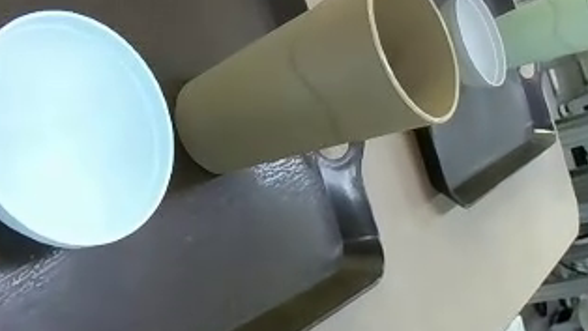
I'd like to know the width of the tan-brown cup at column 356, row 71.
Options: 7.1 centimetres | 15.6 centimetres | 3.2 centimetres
7.1 centimetres

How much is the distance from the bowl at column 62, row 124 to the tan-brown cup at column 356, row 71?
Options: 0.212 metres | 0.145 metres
0.145 metres

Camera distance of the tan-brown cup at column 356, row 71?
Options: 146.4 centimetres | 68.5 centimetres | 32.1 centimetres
32.1 centimetres

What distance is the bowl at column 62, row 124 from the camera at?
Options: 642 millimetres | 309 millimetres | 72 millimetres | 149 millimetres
309 millimetres

